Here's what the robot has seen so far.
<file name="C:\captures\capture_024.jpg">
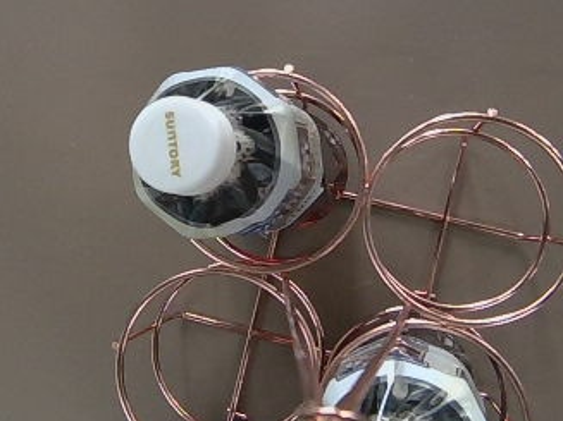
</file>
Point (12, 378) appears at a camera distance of 0.46 m.
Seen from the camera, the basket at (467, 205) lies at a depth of 0.44 m.
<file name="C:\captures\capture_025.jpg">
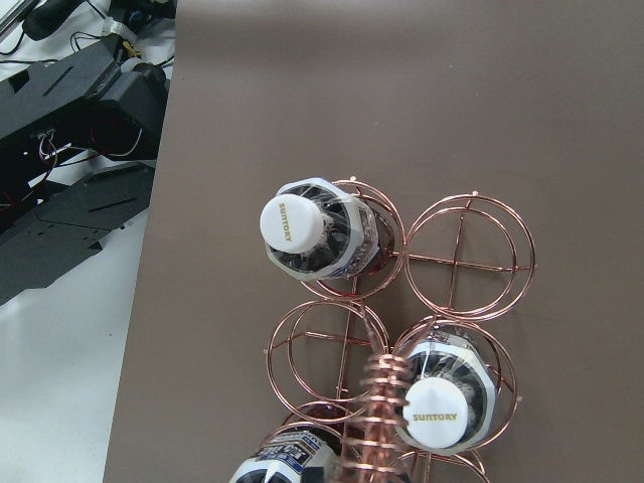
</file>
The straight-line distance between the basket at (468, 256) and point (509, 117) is 0.13 m.
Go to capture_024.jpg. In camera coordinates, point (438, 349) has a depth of 0.32 m.
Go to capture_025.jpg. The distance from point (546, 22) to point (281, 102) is 0.26 m.
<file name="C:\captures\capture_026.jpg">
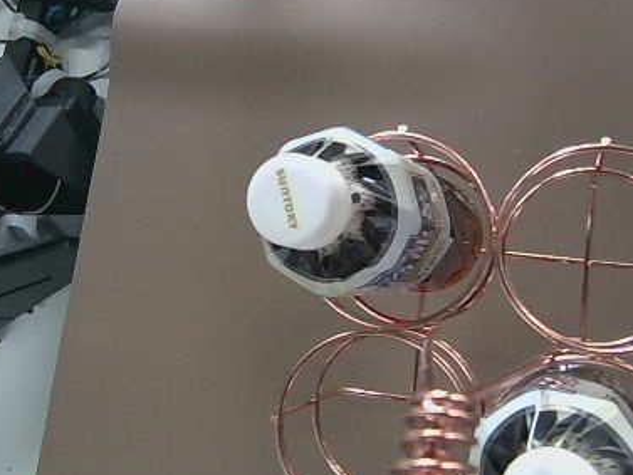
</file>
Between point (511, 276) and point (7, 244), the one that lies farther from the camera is point (7, 244).
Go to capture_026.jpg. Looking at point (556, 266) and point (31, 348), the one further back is point (31, 348).
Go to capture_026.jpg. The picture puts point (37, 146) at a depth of 0.58 m.
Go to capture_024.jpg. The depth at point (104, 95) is 0.46 m.
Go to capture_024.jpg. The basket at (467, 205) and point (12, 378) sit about 0.28 m from each other.
